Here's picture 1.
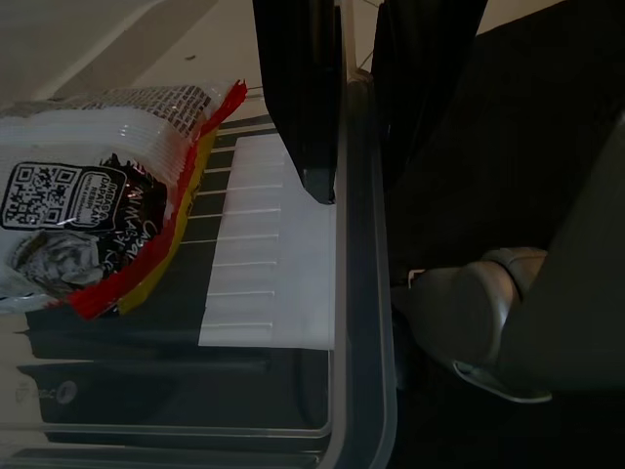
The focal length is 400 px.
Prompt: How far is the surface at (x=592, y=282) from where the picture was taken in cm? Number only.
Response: 16.3

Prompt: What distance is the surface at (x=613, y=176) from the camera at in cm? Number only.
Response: 13.3

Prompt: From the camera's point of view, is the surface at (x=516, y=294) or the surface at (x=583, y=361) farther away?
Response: surface at (x=516, y=294)

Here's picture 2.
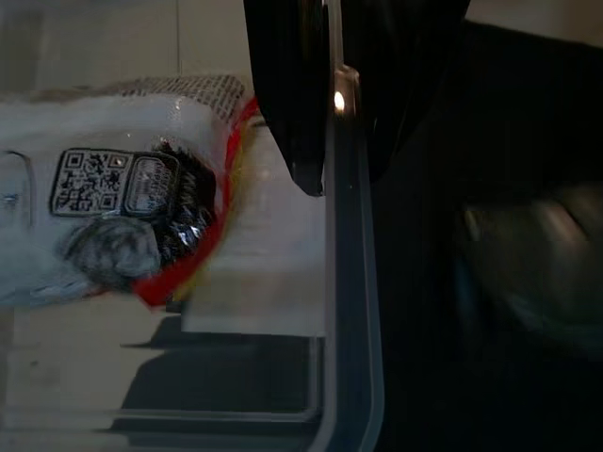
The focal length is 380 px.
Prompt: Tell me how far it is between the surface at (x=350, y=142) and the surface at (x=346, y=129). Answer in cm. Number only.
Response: 0.3

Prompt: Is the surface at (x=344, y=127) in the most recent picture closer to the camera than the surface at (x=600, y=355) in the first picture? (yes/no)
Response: yes

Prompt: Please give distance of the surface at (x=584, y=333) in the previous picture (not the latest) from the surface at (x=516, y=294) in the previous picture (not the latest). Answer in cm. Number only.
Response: 5.9

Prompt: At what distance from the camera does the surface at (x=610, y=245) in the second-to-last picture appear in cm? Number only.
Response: 14.5

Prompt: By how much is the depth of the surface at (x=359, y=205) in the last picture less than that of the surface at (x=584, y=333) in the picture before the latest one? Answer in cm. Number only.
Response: 10.3

